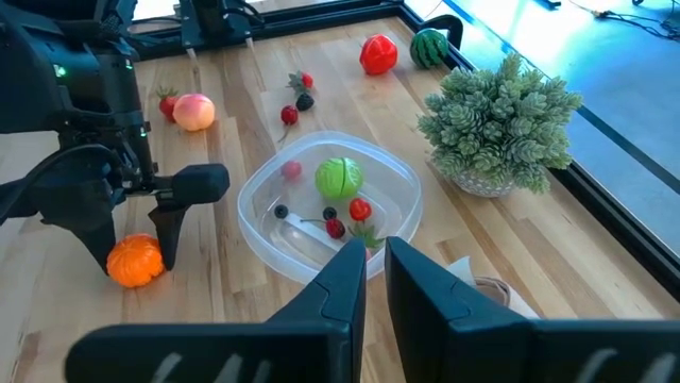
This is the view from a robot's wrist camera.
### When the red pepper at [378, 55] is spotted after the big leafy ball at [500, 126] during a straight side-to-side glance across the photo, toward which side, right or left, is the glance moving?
left

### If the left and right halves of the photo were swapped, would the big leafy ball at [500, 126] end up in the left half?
yes

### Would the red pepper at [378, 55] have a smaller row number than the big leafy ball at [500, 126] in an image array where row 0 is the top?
yes

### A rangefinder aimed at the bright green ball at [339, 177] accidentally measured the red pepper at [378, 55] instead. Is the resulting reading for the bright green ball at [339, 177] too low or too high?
too high

